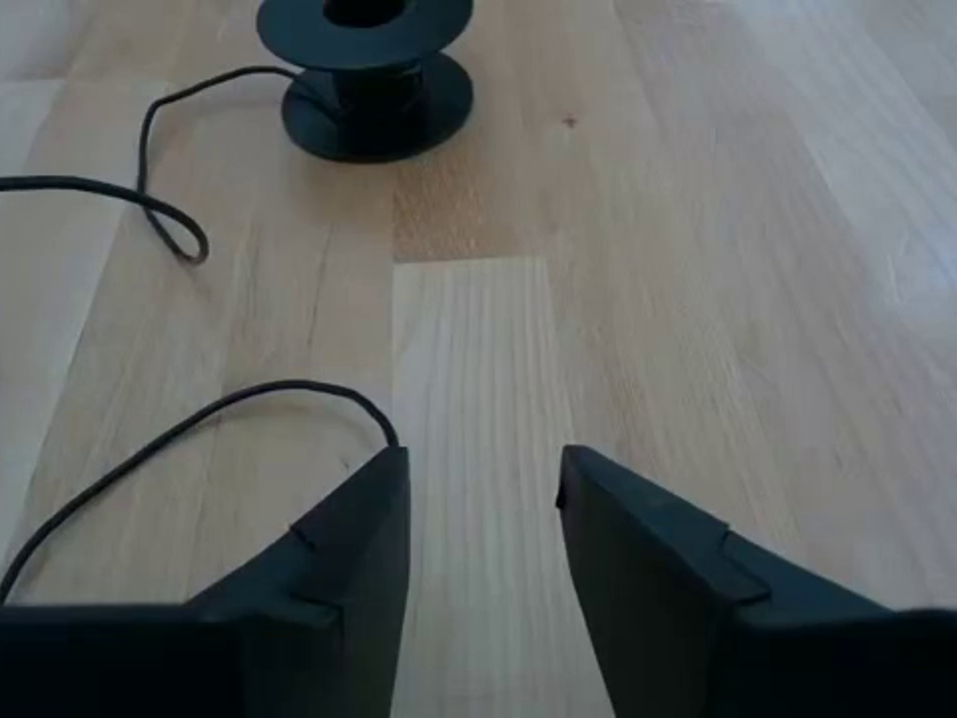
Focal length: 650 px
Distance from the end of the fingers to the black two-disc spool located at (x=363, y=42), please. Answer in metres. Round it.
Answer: 0.15
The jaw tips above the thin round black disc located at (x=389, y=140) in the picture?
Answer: no
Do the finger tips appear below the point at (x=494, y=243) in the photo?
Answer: yes
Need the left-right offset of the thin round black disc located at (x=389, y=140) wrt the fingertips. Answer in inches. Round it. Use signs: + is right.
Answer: -1
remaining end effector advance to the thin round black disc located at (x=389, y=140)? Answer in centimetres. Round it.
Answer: 13
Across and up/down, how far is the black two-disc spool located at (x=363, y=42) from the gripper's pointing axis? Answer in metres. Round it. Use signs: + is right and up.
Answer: -0.03, 0.08
